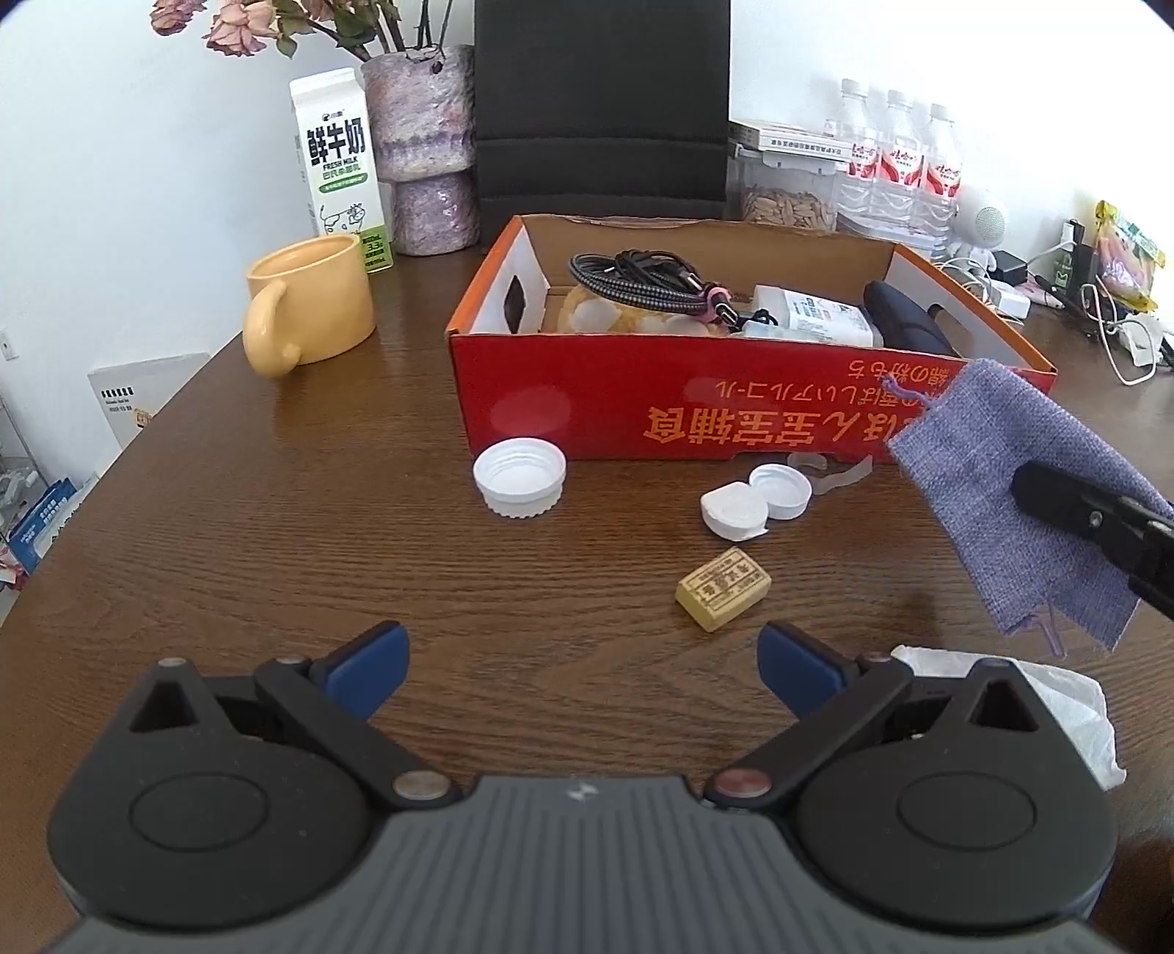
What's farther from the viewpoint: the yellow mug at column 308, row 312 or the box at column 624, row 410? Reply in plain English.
Between the yellow mug at column 308, row 312 and the box at column 624, row 410, the more distant from the lens is the yellow mug.
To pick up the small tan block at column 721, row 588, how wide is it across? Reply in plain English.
The true width of the small tan block at column 721, row 588 is 1 inch.
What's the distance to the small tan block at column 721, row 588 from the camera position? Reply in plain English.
The small tan block at column 721, row 588 sits 8 inches from the camera.
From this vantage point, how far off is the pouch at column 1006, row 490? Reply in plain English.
The pouch at column 1006, row 490 appears at a camera distance of 6 inches.
